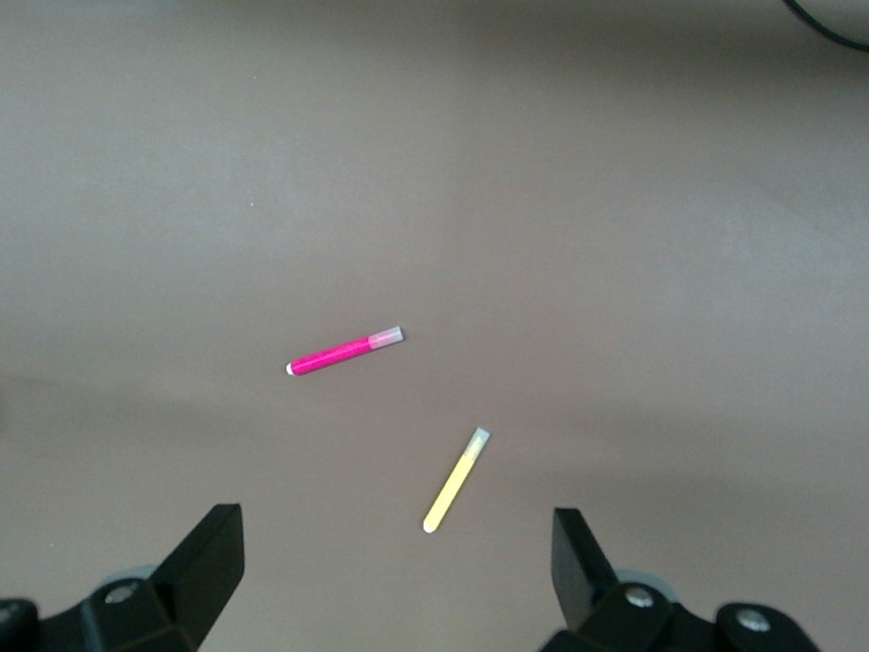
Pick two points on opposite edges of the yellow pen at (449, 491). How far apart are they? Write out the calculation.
Real size ≈ 13.4 cm
Opposite edges: (426, 532), (484, 431)
Size in pixels = √((484 - 426)² + (532 - 431)²) = 116 px
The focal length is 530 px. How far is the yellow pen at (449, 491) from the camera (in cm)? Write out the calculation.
Depth = focal length · real size / size in pixels = 530 · 13.4 / 116 = 61.2 cm
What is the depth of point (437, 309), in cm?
57.3
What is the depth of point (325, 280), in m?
0.575
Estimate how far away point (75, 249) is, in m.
0.585
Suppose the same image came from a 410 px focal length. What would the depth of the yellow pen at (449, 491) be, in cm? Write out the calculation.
Depth = focal length · real size / size in pixels = 410 · 13.4 / 116 = 47.4 cm
